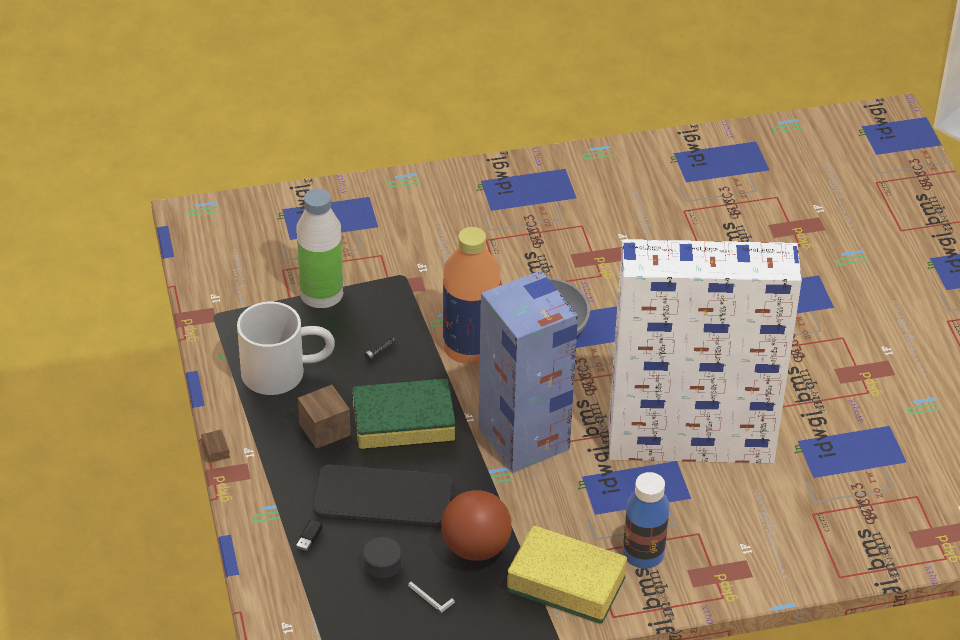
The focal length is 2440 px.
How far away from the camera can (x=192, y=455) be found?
143.10 inches

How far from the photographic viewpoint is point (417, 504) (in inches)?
103.12

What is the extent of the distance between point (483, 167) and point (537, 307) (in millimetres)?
507

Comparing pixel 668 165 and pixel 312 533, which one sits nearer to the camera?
pixel 312 533

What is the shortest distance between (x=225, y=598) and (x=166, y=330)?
21.51 inches

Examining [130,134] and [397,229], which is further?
[130,134]

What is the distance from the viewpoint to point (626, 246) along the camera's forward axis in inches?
98.87

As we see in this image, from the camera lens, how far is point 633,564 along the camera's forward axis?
2573mm

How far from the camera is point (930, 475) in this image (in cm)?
267.0

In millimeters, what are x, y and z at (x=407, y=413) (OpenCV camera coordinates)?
(-80, 103, 2684)

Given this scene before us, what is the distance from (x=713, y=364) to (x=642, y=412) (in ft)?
0.341

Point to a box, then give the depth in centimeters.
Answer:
(526, 370), 255.7 centimeters

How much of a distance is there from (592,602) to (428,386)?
34.9cm

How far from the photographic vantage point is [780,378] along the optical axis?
2583 mm

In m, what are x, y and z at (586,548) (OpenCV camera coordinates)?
(0.111, 0.238, 2.545)

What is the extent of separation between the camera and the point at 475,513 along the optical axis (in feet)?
8.295

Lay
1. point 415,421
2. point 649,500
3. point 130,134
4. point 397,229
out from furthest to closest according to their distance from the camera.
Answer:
point 130,134
point 397,229
point 415,421
point 649,500

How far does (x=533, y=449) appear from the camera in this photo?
8.708ft

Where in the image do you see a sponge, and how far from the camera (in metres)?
(403, 413), 2.684 metres
